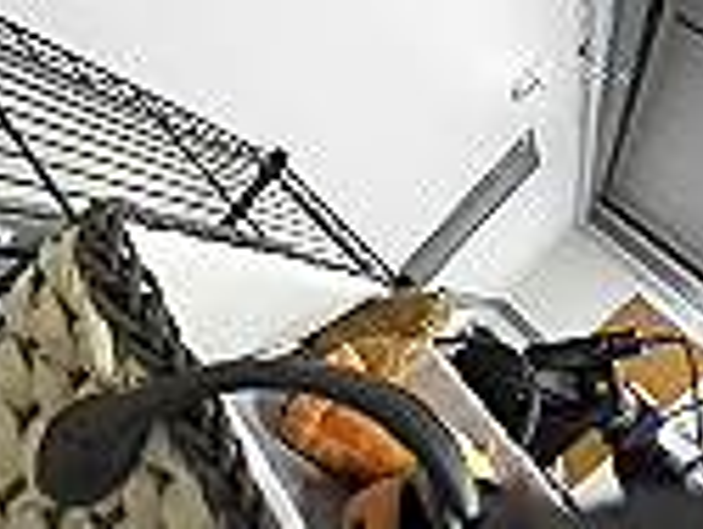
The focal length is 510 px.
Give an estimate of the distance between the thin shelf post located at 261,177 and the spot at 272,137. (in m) Best guess: 0.11 m.
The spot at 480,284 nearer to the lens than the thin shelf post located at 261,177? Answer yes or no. no
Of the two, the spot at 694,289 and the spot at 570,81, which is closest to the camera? That's the spot at 570,81.
